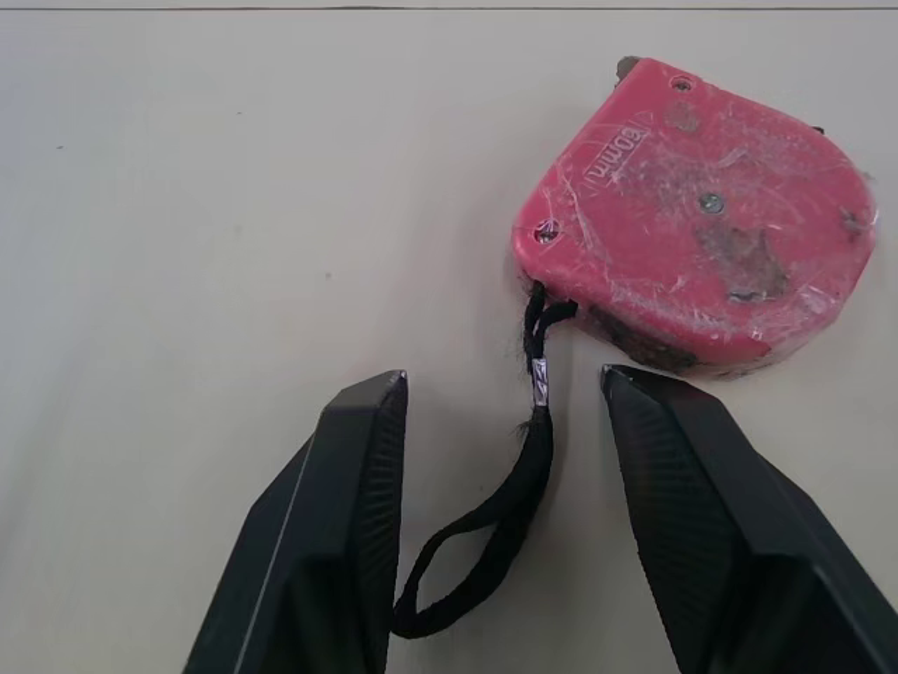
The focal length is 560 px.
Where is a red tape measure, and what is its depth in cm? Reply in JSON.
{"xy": [695, 211], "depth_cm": 10.1}
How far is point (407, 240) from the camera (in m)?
0.121
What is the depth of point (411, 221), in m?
0.123
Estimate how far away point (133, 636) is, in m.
0.088
